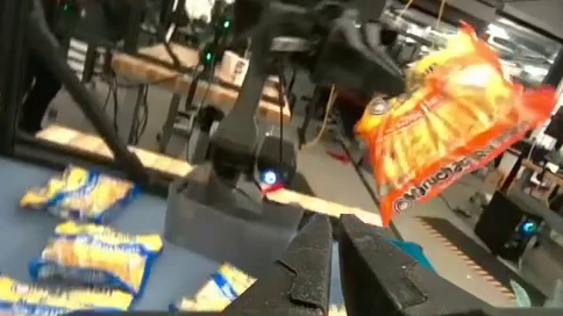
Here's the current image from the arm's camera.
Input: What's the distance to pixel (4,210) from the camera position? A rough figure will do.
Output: 0.5 m
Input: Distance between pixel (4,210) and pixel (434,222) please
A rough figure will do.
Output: 3.4 m
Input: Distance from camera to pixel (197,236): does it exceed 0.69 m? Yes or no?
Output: no
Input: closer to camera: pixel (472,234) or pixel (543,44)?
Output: pixel (472,234)
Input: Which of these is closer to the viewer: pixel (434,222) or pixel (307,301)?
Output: pixel (307,301)
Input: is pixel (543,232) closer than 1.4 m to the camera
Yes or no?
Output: no
